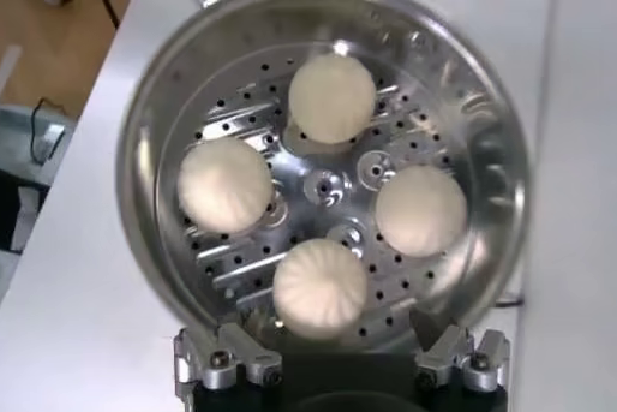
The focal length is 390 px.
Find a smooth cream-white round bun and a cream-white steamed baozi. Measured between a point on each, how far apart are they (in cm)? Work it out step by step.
Smooth cream-white round bun: pixel (319, 280), depth ~ 27.9 cm
Cream-white steamed baozi: pixel (223, 180), depth ~ 29.6 cm
Offset across the image ~ 10.2 cm
Depth offset = 29.6 - 27.9 = 1.7 cm
Total distance = sqrt(offset across the image**2 + depth offset**2) = sqrt(10.2**2 + 1.7**2) = 10.3 cm
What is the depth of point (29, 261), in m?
0.445
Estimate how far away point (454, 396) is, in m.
0.144
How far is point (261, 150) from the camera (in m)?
0.349
